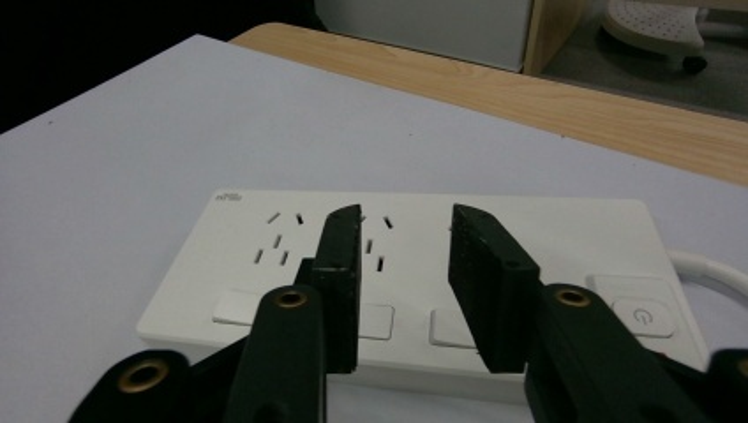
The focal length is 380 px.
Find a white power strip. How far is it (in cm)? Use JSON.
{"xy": [590, 238], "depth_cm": 15.9}
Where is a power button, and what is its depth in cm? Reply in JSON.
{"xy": [644, 316], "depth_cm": 13.2}
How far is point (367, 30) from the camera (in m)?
1.565
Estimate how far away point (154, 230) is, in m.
0.231
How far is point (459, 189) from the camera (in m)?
0.221
